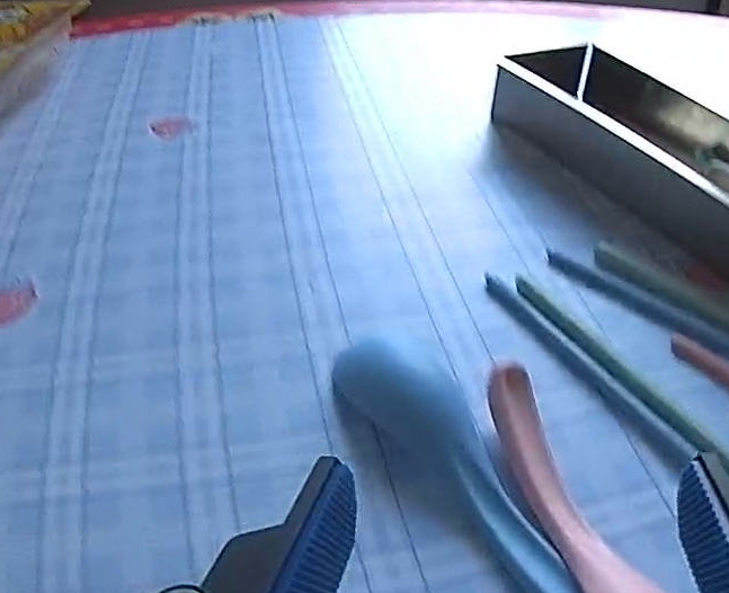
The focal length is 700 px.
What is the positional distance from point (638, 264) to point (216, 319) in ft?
0.62

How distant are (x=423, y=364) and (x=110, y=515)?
11.7 cm

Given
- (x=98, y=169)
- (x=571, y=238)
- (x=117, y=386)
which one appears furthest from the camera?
(x=98, y=169)

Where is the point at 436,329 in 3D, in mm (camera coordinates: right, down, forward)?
(29, 13, 276)

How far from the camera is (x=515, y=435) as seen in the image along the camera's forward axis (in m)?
0.22

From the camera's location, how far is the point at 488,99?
0.44 metres

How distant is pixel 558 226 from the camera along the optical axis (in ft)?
1.09

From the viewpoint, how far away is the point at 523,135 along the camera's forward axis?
0.40 meters

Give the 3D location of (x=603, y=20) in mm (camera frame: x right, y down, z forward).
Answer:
(219, -267, 601)

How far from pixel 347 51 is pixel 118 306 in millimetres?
295

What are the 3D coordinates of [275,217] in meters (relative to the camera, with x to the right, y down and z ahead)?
(-0.043, -0.038, 0.331)

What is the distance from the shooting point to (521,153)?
0.39m

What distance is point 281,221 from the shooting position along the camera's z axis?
0.33 m

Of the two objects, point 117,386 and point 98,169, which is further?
point 98,169

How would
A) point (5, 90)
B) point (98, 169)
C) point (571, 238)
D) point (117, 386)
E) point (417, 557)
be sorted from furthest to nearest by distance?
1. point (5, 90)
2. point (98, 169)
3. point (571, 238)
4. point (117, 386)
5. point (417, 557)

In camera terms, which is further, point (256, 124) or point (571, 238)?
point (256, 124)

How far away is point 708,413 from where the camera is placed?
24.1 cm

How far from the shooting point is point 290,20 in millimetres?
549

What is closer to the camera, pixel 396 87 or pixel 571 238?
pixel 571 238

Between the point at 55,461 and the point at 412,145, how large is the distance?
0.26 meters

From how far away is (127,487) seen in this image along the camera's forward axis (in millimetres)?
216

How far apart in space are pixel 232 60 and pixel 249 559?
0.45 m

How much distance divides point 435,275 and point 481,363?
0.06 m
